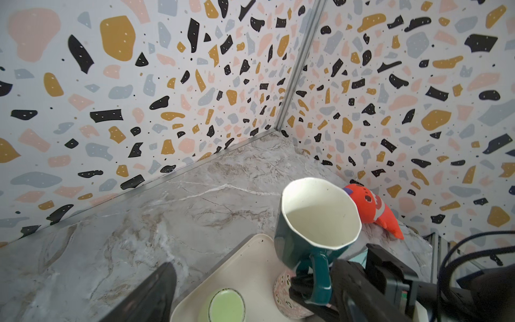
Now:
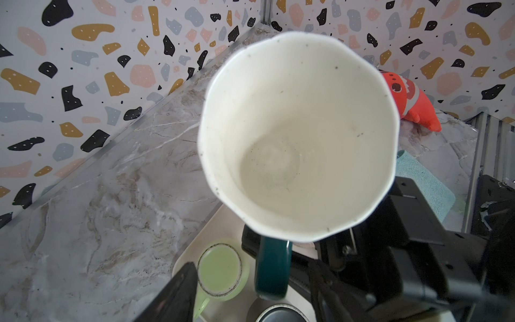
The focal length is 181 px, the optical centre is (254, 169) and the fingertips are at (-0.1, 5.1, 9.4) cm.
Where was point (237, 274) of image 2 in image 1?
[241, 319]
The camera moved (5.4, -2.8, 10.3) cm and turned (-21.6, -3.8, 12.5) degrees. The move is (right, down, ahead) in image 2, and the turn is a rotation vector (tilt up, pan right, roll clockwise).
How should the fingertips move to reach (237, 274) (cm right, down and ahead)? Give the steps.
In image 1: (241, 319)
Lens distortion: small
With the camera's turn undone = (241, 319) rotated by (21.6, 3.8, -12.5) degrees = (274, 227)
Disparity in y = 227 - 274 = -47 px
Pixels from centre = 227 - 169 = 58 px
Depth = (focal length * move down - pixels from centre * move ahead) / disparity = (181 * (-2.8) - 58 * 10.3) / (-47) = (-506.8 - 597.4) / (-47) = -1104.2 / (-47) = 23.5 cm
Right of the camera ≈ -2.1 cm
Down from the camera ≈ 12.8 cm
From the fingertips = (right, down, depth) - fingertips = (-2.1, 12.8, 23.5) - (-0.1, 5.1, 9.4) = (-2.0, 7.7, 14.1) cm
Between the fingers? no
